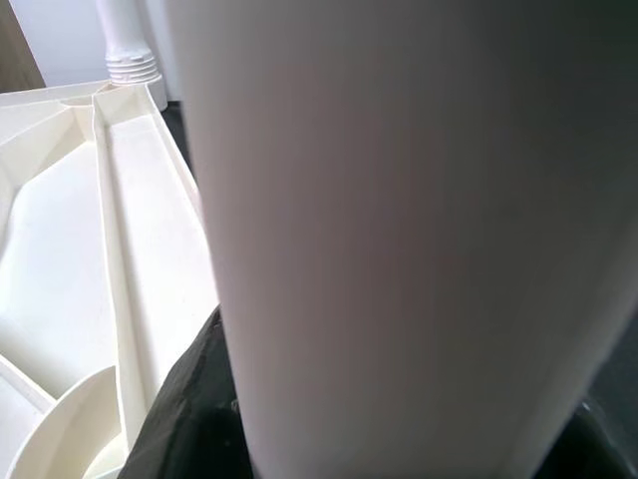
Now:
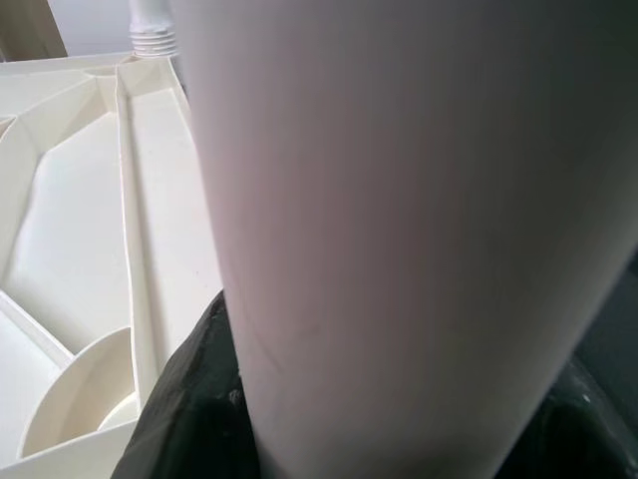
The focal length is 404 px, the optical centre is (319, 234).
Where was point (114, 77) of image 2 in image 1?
[91, 106]
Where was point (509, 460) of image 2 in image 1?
out of view
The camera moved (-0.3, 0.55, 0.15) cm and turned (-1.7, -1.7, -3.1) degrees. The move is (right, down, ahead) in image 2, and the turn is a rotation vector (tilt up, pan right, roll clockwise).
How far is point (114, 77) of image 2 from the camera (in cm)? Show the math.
In image 1: (91, 106)
Lens distortion: small
Corrected for the turn = (91, 106) rotated by (1.7, 1.7, 3.1) degrees = (112, 83)
Shift in y = 83 - 77 = 6 px, too small to triangulate
Depth ~ 42.6 cm
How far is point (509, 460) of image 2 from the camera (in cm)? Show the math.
In image 1: out of view, so can't triangulate
Depth ~ 6.2 cm
